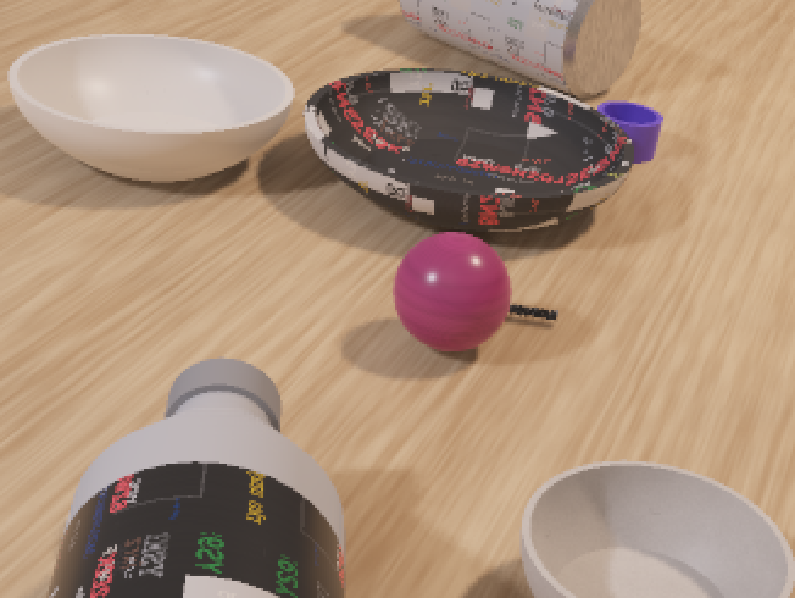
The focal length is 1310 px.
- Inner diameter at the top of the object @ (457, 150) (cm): 13.3
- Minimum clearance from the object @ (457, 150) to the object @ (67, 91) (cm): 0.5
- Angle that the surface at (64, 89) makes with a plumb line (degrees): 40
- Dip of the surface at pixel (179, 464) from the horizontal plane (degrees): 10
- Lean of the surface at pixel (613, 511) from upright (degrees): 27
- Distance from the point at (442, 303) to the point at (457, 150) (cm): 19.1
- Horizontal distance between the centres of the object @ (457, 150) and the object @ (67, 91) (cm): 13.2
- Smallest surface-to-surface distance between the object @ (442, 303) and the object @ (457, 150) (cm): 4.7
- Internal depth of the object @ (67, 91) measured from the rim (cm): 2.7
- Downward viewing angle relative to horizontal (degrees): 28
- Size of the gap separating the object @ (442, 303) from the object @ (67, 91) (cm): 10.8
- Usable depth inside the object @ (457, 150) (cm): 2.4
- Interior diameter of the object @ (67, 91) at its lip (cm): 10.6
